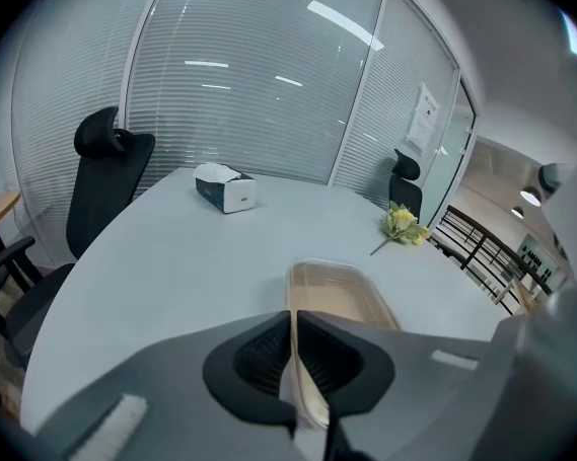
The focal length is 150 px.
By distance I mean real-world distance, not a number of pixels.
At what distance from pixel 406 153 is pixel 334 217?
1060 mm

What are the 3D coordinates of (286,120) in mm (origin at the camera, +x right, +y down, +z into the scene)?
(-13, -520, 634)

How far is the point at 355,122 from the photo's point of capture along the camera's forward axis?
28.14 inches

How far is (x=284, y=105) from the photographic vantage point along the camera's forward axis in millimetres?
594

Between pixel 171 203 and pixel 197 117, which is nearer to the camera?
pixel 171 203

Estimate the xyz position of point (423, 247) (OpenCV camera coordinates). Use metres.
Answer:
(0.484, 0.058, 0.436)

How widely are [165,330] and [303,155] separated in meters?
0.84

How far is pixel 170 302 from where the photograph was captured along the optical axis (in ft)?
0.46

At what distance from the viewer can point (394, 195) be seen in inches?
30.85

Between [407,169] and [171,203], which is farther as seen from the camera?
[407,169]

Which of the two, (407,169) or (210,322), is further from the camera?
(407,169)

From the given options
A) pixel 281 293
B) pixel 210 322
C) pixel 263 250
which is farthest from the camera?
pixel 263 250

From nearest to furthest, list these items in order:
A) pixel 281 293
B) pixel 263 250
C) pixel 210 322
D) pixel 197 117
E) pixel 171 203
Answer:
1. pixel 210 322
2. pixel 281 293
3. pixel 263 250
4. pixel 171 203
5. pixel 197 117

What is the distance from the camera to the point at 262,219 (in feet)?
1.12

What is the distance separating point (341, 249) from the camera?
0.995 ft

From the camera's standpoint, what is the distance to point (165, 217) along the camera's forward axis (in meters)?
0.27

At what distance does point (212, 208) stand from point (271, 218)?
0.14 meters

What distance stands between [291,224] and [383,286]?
229 mm

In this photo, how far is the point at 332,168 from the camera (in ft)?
2.75

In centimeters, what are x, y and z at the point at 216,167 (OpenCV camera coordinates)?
(-16.9, -14.8, 33.0)

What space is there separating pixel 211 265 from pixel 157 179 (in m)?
0.70

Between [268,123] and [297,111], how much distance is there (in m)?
0.15

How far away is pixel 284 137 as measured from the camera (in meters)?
0.68
